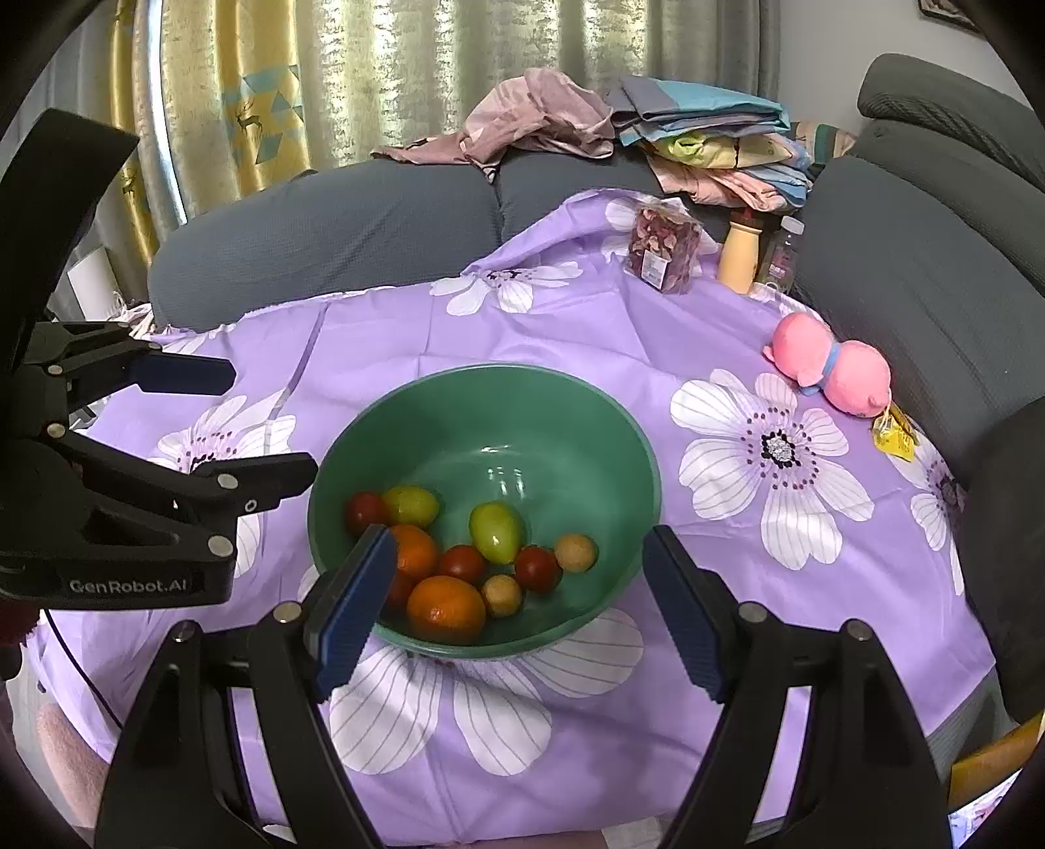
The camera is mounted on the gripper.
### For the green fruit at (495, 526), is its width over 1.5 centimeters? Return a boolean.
true

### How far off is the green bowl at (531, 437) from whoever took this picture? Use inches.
12.1 inches

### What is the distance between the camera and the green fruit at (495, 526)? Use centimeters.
24.5 centimeters

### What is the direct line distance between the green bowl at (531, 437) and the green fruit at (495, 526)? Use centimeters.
8.4 centimeters

